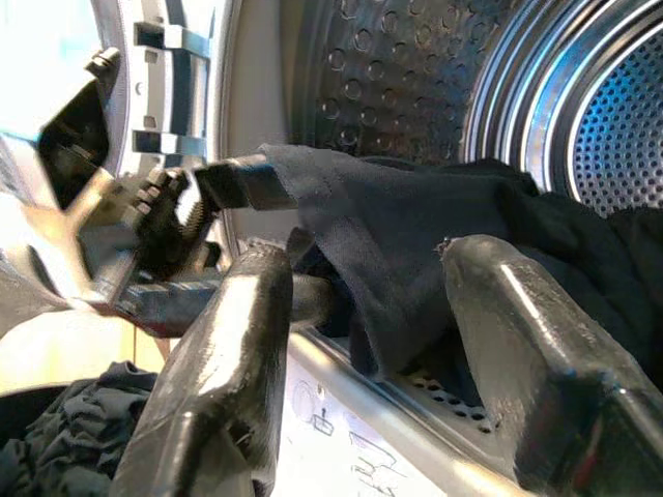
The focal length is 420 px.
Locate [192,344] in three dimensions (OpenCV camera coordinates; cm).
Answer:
(-2.0, 1.4, 6.2)

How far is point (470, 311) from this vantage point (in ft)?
0.28

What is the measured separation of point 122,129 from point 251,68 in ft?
0.38

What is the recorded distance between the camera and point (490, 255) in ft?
0.26

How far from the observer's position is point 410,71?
526 millimetres

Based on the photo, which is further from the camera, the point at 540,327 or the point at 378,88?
the point at 378,88

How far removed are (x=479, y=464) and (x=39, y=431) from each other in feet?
1.96

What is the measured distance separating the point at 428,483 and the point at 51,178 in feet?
0.61

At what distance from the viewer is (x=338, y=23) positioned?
41.5cm

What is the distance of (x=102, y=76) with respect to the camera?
0.592ft

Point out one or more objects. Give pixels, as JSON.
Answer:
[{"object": "cloth", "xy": [414, 239]}]

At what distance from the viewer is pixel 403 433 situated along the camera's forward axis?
6.71 inches

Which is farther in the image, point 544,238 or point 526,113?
point 526,113

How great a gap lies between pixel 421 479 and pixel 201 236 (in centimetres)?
14.6

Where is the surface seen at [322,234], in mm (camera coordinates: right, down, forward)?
(-2, -4, 156)

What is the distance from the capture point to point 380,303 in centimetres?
15.8

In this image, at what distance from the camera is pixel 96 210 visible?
0.17m

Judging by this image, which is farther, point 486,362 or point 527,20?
point 527,20
